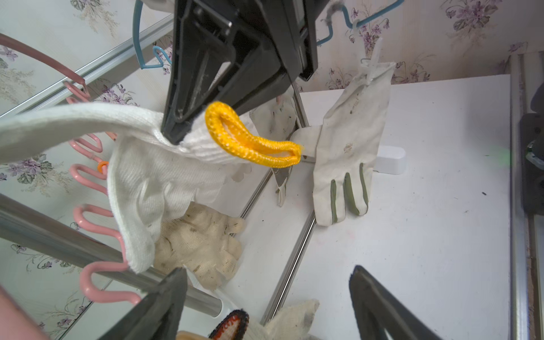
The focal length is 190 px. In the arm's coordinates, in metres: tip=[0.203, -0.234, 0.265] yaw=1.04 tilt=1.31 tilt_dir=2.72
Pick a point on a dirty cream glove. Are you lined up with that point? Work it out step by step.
Dirty cream glove: at (195, 243)
Where the gripper would land if lowered straight down: below the image
Gap right in the image: about -0.165 m
Gap up in the image: about 0.101 m
Image right, in the arm's axes = (cos(yaw), sin(yaw)) = (cos(1.04), sin(1.04)) = (0.506, 0.862)
Image up, in the arm's axes = (-sin(yaw), cos(yaw)) = (-0.862, 0.506)
Move = gap right * image right + gap up * image up = -0.165 * (0.506, 0.862) + 0.101 * (-0.862, 0.506) = (-0.171, -0.091) m
Goal = tip + move = (0.203, -0.234) + (-0.171, -0.091) = (0.032, -0.325) m
Length of the move = sqrt((-0.171)^2 + (-0.091)^2) = 0.194 m
Lined up (within 0.02 m)? 0.194 >= 0.02, so no
